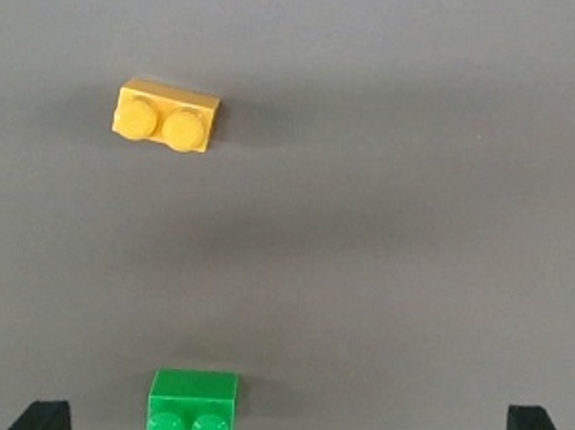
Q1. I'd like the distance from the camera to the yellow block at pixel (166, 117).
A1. Depth: 48.4 cm.

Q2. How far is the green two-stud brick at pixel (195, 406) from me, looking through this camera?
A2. 55.8 cm from the camera.

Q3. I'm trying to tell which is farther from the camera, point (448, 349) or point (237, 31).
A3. Point (448, 349) is the more distant one.

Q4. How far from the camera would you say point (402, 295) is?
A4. Around 57.4 cm.

